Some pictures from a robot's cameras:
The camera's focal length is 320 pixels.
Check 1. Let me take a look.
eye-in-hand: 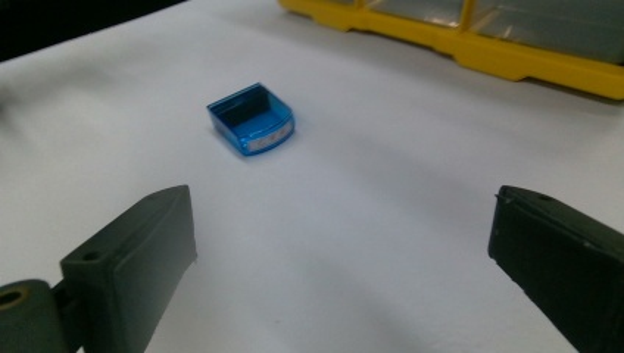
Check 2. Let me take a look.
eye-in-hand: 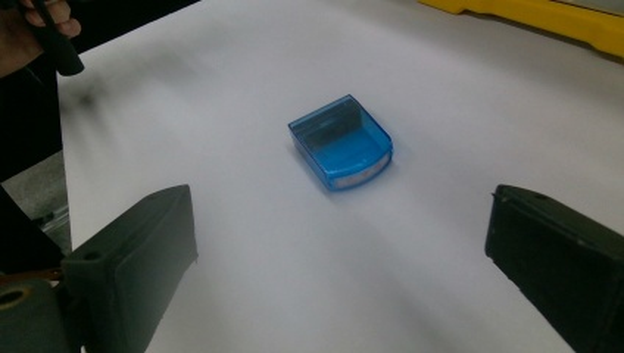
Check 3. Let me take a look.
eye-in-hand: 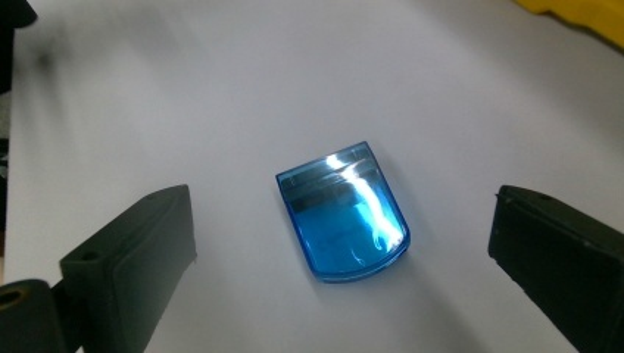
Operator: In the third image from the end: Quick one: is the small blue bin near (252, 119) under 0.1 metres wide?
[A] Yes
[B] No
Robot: A
